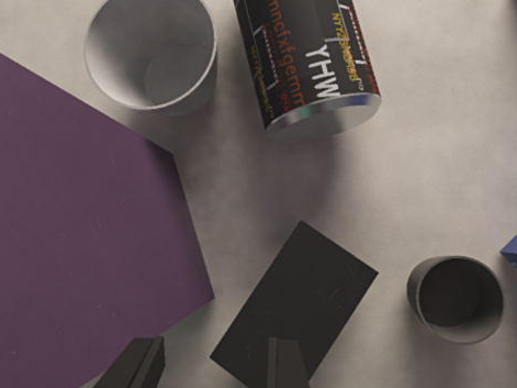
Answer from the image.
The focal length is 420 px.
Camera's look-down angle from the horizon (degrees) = 81 degrees
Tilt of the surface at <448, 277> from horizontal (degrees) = 0 degrees
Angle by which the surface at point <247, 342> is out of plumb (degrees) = 90 degrees
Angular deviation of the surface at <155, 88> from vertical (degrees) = 90 degrees
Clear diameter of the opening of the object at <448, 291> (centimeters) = 4.2 cm
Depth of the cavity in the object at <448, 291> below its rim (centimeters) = 2.7 cm
